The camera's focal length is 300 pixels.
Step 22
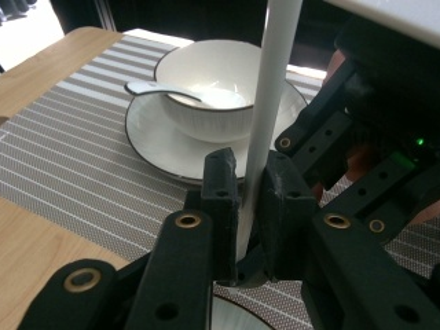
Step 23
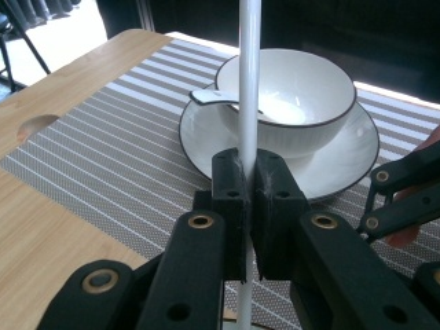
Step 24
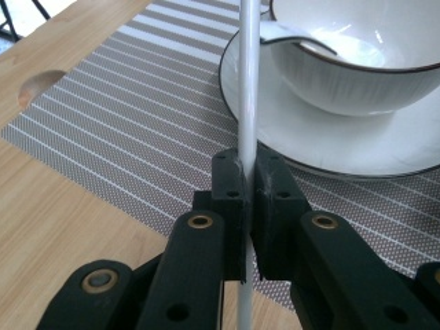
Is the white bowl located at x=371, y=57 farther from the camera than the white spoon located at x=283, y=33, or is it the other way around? The white bowl
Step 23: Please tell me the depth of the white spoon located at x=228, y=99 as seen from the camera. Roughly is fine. 218 mm
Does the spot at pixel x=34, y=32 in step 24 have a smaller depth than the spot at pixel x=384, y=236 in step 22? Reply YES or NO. NO
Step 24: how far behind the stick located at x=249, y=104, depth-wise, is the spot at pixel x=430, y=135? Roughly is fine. 104 mm
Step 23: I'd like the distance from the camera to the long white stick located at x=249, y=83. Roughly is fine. 90 mm
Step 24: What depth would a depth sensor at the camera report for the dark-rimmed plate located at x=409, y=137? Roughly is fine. 198 mm
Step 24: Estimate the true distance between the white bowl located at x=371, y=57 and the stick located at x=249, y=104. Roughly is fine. 157 mm
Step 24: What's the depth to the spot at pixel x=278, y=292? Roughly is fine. 162 mm
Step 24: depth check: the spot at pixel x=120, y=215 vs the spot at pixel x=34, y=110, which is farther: The spot at pixel x=34, y=110
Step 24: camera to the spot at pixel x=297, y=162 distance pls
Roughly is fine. 167 mm
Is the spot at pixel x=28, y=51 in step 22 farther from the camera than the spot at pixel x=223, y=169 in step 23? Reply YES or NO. YES
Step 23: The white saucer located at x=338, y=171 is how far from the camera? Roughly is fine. 261 mm
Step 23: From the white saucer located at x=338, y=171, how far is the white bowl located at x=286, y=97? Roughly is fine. 84 mm
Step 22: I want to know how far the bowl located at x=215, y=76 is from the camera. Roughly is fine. 303 mm
